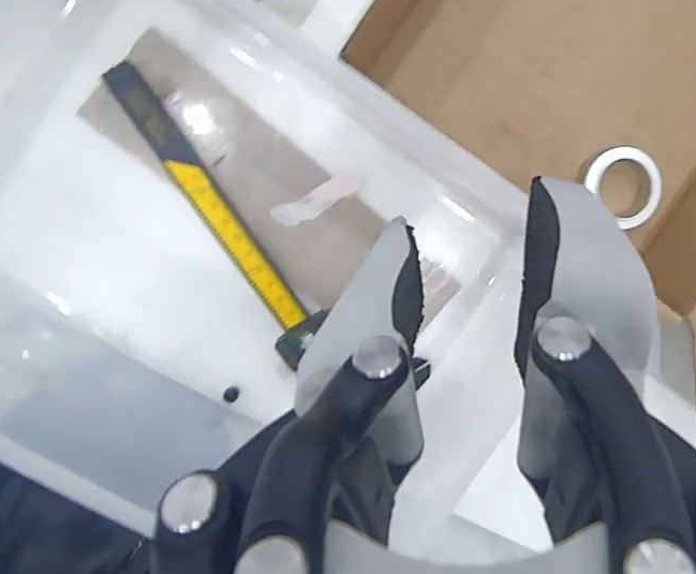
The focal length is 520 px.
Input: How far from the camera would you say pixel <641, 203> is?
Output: 28.2 centimetres
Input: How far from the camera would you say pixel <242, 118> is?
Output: 28.3 centimetres
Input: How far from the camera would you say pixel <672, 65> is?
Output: 26.2 centimetres
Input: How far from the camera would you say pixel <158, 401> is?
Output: 29.9 centimetres
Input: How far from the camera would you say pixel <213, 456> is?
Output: 28.8 centimetres
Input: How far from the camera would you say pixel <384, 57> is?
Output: 27.2 centimetres
